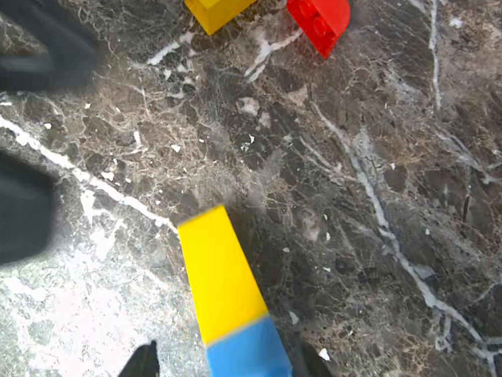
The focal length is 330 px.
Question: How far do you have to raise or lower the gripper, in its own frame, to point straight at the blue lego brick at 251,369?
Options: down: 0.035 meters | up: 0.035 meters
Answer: down: 0.035 meters

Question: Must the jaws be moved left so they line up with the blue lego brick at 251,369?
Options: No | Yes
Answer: No

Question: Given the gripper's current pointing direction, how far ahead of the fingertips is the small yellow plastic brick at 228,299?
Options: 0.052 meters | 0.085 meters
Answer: 0.052 meters

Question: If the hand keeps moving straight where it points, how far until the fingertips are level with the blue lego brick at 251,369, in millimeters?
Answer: 22 millimeters

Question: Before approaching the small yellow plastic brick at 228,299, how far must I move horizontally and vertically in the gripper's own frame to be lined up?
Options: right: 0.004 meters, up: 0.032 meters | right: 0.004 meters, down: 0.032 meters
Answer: right: 0.004 meters, down: 0.032 meters

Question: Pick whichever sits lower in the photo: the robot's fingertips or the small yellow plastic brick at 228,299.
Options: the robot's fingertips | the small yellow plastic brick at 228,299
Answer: the robot's fingertips

